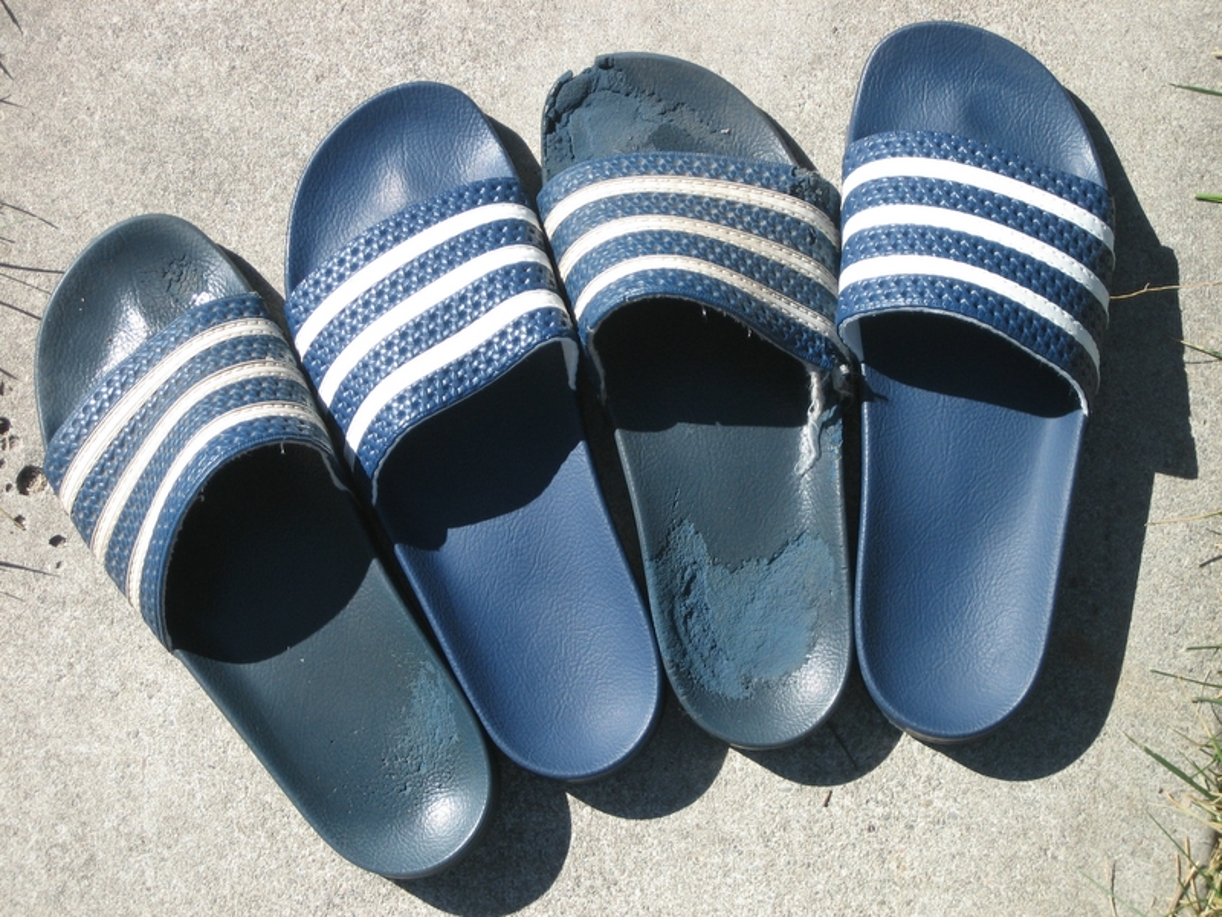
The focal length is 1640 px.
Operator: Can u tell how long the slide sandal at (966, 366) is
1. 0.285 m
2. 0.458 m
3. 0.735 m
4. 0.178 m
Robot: 1.
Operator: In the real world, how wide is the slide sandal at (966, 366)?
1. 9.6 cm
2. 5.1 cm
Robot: 1.
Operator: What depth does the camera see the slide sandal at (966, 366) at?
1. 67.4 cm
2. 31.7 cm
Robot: 1.
